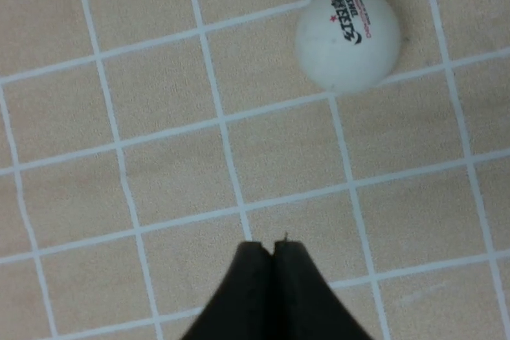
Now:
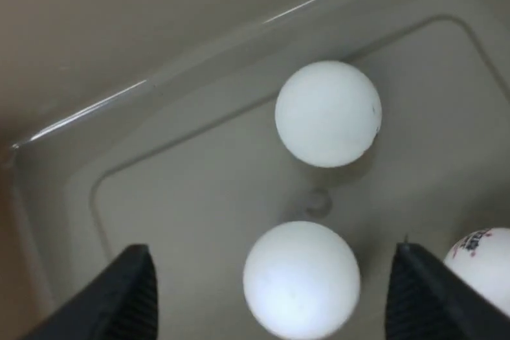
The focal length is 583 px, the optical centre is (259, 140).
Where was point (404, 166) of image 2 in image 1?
out of view
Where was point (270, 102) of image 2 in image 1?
out of view
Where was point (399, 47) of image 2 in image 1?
out of view
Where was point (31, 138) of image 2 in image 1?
out of view
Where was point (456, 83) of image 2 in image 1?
out of view
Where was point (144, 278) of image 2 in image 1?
on the gripper
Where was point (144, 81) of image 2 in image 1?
out of view
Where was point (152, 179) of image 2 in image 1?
out of view
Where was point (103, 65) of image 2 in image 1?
out of view
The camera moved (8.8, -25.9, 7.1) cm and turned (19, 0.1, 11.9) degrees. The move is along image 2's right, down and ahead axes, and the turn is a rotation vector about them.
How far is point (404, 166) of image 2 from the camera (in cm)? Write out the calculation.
Match in image 1: out of view, so can't triangulate
Estimated depth ≈ 23.4 cm
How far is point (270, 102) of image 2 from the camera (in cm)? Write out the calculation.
Match in image 1: out of view, so can't triangulate
Estimated depth ≈ 25.0 cm
